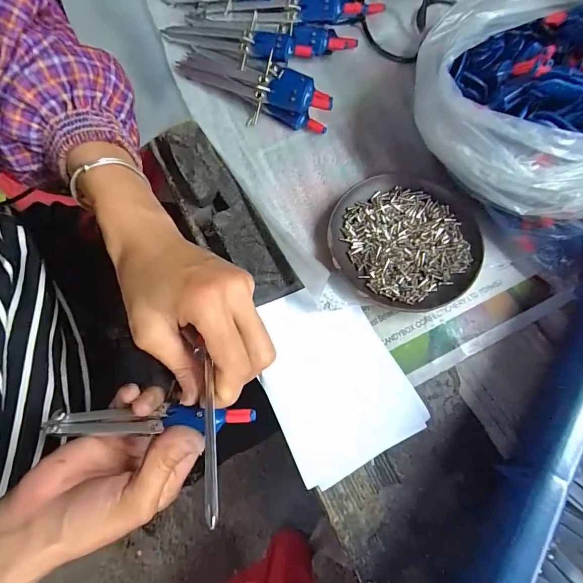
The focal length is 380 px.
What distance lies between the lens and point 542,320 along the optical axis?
0.298 metres

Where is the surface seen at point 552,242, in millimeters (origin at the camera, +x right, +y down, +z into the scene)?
(195, -36, 284)

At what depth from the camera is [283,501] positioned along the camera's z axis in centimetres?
81.5

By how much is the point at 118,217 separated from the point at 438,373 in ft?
0.825

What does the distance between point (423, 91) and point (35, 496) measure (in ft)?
1.225

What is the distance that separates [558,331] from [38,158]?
41.4 cm

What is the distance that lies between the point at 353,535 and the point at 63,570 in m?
0.821

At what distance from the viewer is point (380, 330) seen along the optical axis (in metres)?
0.295

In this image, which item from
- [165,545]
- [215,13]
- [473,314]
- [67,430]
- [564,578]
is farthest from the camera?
[165,545]

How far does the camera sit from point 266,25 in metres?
0.365

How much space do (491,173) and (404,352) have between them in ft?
0.464

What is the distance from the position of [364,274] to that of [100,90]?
0.769ft

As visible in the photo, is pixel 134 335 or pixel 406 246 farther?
pixel 406 246

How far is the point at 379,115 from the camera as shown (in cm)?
35.7

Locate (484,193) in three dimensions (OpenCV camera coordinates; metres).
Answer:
(0.142, -0.072, 0.280)

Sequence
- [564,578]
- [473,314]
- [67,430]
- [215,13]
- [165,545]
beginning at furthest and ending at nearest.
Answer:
[165,545] > [215,13] > [473,314] > [67,430] > [564,578]

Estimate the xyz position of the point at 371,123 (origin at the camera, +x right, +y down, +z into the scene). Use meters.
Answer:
(0.075, -0.157, 0.356)

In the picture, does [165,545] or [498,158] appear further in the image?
[165,545]

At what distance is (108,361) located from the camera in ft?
1.434

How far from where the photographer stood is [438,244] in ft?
0.999

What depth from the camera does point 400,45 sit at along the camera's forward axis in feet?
1.255

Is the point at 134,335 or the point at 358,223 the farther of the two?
the point at 358,223

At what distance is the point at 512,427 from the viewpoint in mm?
271
